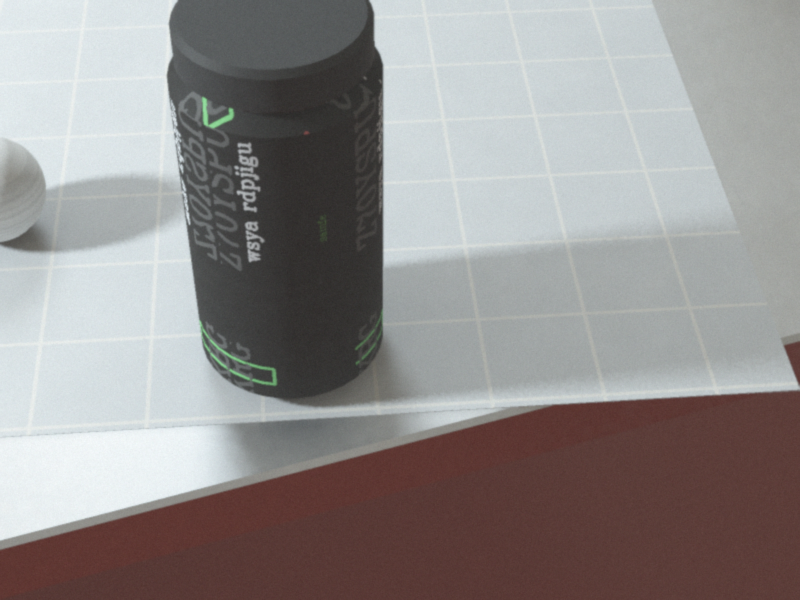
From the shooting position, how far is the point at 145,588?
122.2cm

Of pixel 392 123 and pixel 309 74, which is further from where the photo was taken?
pixel 392 123

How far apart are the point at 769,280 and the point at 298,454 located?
0.628ft

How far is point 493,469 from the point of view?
4.326ft

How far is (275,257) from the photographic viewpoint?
42.1 centimetres

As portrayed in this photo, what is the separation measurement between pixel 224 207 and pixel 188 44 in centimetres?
5.1

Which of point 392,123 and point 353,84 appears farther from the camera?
point 392,123

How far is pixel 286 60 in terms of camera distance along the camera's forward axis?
38.0cm

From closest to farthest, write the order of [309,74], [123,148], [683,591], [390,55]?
[309,74] < [123,148] < [390,55] < [683,591]

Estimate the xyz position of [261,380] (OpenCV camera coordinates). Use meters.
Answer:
(-0.046, 0.027, 0.462)

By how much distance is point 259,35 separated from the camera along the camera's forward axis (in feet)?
1.275

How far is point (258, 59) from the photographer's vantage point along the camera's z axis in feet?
1.248

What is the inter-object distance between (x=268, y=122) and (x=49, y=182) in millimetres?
196

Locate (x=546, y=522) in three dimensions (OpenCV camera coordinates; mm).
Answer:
(135, 205, 1276)

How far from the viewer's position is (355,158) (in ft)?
1.337

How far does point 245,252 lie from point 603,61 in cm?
25.5

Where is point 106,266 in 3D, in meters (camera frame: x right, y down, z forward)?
(-0.110, -0.013, 0.521)

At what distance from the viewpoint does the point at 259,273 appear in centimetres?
42.7

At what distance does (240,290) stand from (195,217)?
1.07 inches

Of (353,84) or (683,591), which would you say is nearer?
(353,84)

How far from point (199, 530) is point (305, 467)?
0.042 m

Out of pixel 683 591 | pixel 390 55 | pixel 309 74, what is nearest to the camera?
pixel 309 74

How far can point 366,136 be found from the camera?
40.7 centimetres
